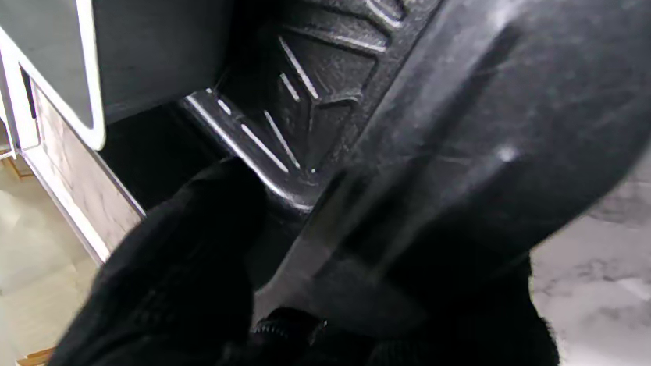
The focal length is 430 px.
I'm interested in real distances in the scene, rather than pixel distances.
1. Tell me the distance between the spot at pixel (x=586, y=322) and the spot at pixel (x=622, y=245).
3.2 cm
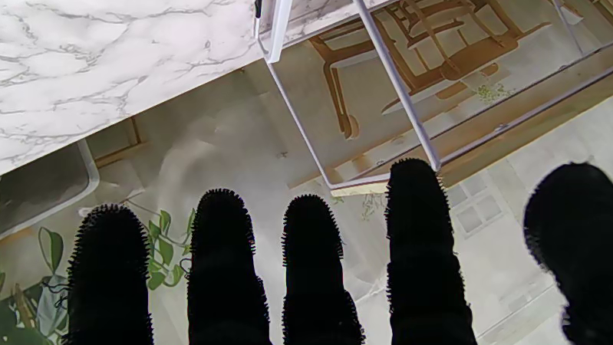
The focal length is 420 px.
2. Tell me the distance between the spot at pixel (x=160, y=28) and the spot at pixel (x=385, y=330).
54.9 cm
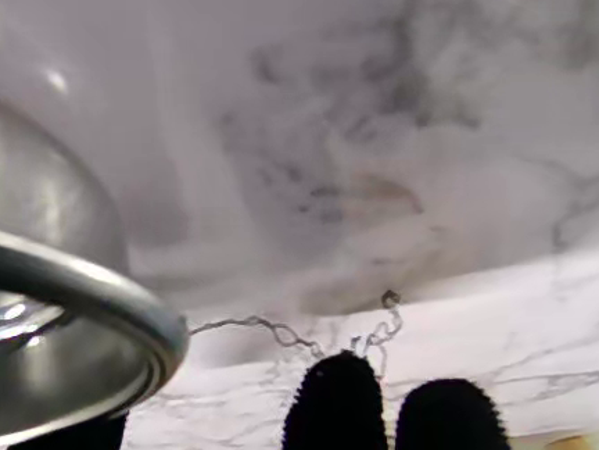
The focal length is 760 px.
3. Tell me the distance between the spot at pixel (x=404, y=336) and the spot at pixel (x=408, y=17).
13.1 cm
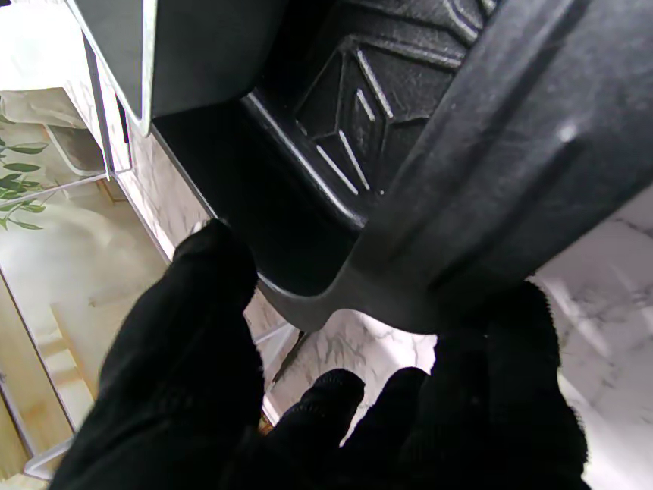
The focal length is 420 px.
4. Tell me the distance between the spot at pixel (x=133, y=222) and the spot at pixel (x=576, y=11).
91.1 cm
